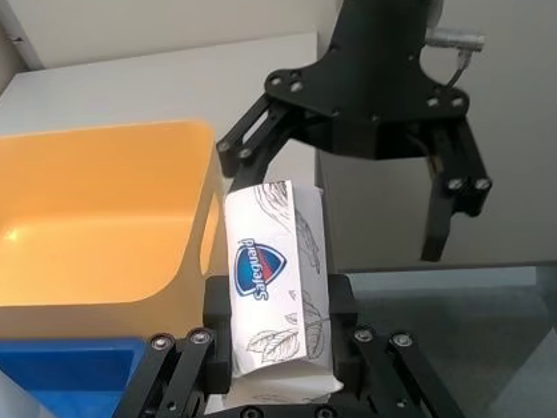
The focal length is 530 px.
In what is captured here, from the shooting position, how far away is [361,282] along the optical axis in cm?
148.0

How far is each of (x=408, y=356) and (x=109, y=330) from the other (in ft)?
0.96

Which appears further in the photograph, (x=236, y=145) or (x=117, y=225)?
(x=117, y=225)

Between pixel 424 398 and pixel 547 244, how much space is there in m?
1.26

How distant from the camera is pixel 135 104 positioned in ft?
2.76

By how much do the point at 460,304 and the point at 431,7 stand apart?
49.51 inches

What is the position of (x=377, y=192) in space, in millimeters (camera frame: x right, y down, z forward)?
(215, -35, 1155)

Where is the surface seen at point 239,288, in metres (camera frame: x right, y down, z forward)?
(-0.012, 0.024, 0.160)

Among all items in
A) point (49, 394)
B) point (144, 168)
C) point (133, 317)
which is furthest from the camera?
point (144, 168)

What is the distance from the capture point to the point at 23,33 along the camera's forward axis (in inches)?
36.89

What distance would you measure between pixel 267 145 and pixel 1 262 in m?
0.47

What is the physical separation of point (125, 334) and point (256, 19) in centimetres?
64.1

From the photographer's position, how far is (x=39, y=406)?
0.31 metres

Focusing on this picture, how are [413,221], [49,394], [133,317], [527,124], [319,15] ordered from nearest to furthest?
[133,317], [49,394], [319,15], [527,124], [413,221]

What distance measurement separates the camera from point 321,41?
0.89 metres

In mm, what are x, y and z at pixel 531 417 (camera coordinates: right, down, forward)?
(562, 465, 1158)

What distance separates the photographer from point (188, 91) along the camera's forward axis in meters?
0.86

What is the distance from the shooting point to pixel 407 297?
143.6 cm

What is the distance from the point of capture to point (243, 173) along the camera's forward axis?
0.23m

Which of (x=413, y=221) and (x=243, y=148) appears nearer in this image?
(x=243, y=148)

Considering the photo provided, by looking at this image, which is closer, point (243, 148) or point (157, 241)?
point (243, 148)

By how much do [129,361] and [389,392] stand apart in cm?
30.2

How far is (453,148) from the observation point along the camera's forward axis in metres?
0.22
